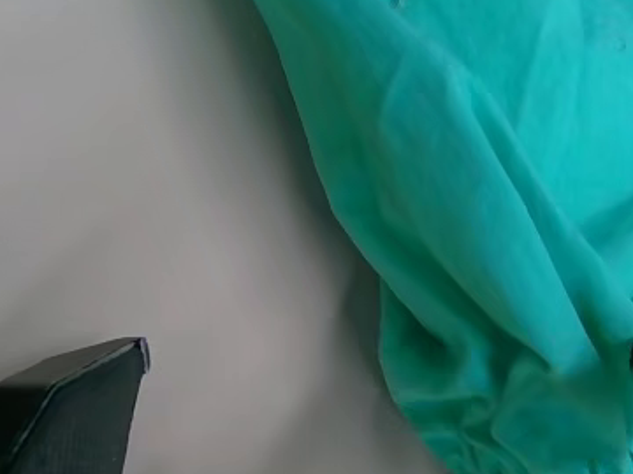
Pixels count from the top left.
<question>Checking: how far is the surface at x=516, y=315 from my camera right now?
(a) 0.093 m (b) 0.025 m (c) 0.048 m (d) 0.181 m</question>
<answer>(a) 0.093 m</answer>
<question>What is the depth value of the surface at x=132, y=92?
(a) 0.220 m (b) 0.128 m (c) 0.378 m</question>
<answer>(b) 0.128 m</answer>
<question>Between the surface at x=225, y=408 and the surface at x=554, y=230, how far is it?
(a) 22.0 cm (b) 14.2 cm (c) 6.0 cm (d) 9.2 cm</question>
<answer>(c) 6.0 cm</answer>
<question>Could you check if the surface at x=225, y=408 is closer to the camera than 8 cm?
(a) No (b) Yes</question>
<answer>(a) No</answer>
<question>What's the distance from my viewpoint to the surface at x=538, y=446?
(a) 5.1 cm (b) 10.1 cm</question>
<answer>(b) 10.1 cm</answer>
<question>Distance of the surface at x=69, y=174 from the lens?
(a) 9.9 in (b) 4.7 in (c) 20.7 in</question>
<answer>(b) 4.7 in</answer>
